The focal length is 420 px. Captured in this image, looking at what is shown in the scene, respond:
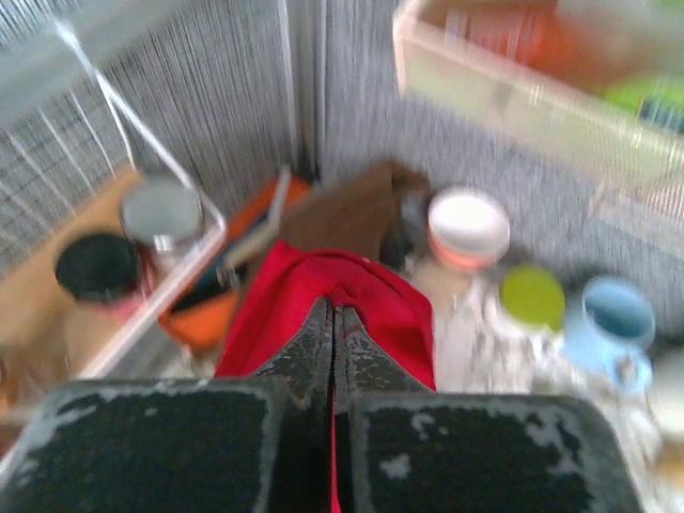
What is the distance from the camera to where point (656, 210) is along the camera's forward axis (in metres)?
0.308

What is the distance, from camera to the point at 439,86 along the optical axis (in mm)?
326

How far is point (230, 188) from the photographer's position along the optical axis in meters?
0.602

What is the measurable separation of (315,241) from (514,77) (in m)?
0.362

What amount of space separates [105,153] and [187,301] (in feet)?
0.878

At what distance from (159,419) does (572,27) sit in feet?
1.002

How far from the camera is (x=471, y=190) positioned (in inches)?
24.43

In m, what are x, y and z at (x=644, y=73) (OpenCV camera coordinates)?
(0.172, -0.105, 0.234)

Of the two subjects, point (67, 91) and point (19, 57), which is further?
point (67, 91)

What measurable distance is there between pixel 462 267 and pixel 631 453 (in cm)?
31.6

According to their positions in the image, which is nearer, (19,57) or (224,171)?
(19,57)

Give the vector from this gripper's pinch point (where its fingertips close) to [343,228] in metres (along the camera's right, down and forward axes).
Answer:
(0.009, -0.061, 0.453)

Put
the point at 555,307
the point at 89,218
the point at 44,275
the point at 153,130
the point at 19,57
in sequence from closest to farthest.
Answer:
the point at 19,57, the point at 44,275, the point at 89,218, the point at 153,130, the point at 555,307

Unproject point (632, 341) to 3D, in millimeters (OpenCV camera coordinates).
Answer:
(354, 101, 504)

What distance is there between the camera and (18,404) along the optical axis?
1.108ft

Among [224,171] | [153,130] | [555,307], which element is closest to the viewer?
[153,130]

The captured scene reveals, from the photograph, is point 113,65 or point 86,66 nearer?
point 86,66

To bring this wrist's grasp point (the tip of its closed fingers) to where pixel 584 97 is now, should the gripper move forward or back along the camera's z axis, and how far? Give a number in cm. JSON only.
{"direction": "forward", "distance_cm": 10.7}

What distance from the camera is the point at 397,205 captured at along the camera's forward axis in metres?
0.643

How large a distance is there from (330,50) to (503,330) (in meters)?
0.454

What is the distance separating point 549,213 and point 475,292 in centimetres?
15.2

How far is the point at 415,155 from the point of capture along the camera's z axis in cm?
63.0

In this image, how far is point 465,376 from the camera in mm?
567

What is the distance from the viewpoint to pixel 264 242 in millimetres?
636

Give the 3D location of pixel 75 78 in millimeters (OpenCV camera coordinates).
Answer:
(-206, -139, 320)

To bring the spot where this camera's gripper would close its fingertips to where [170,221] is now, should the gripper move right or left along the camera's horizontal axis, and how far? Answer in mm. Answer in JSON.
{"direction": "left", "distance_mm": 136}

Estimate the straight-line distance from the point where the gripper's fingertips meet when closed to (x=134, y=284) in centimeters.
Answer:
22.0
